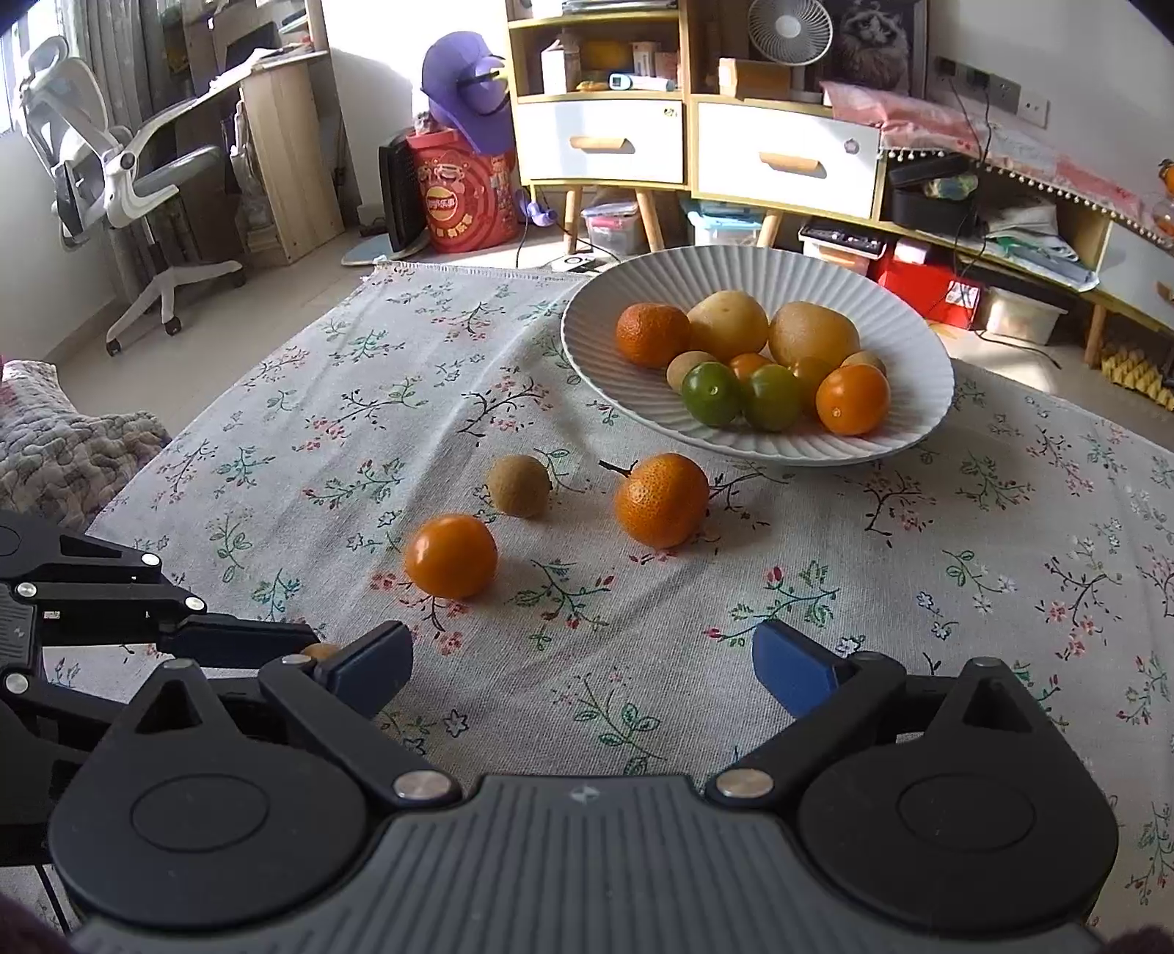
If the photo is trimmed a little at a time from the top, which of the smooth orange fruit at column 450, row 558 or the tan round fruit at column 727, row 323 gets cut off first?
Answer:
the tan round fruit
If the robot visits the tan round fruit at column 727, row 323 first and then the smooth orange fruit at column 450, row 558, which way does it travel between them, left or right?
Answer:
left
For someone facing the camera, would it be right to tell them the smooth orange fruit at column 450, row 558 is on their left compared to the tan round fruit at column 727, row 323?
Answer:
no
